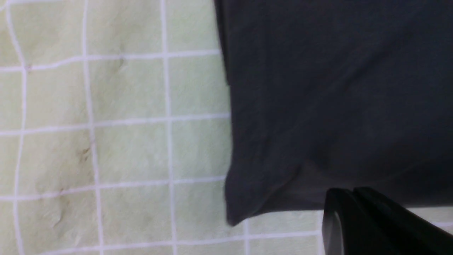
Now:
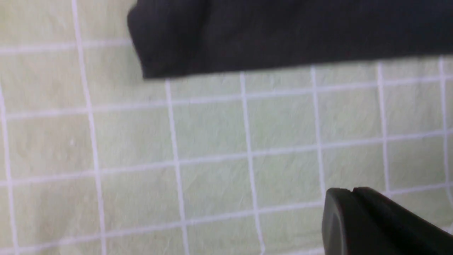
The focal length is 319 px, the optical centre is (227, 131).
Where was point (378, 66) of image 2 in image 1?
out of view
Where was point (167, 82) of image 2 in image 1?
[246, 218]
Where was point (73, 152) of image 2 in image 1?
out of view
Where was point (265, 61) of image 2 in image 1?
hidden
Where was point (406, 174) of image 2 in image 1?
out of view
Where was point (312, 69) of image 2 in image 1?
hidden
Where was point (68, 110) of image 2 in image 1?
[157, 242]
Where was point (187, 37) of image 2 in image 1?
[266, 177]
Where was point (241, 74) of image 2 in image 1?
[317, 211]
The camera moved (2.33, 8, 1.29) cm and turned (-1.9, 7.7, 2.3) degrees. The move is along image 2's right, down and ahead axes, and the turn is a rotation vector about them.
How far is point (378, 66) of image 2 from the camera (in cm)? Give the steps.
Same point in image 1: out of view, so can't triangulate
Depth ≈ 21.9 cm
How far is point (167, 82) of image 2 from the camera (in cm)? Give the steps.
Same point in image 1: (246, 218)
Lens distortion: small
Without the rotation = (246, 218) rotated by (1.9, -7.7, -2.3) degrees = (206, 207)
Disparity in y = 207 − 82 = 125 px
Pixels from centre = 207 − 131 = 76 px
Depth = (focal length × move down − pixels from centre × move ahead) ÷ disparity = (319 × 8 − 76 × 1.29) ÷ 125 = (2552 − 98.04) ÷ 125 = 2453.96 ÷ 125 = 19.6 cm
